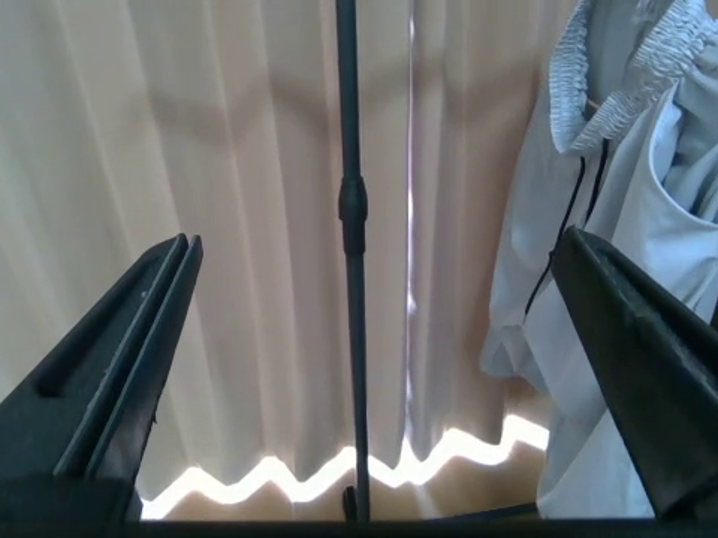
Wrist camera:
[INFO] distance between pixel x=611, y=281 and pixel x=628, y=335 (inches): 0.8
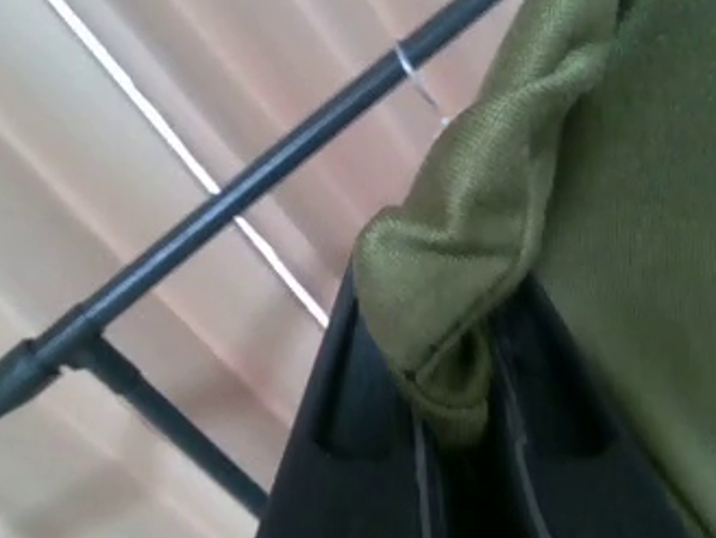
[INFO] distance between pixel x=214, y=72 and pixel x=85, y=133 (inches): 4.7
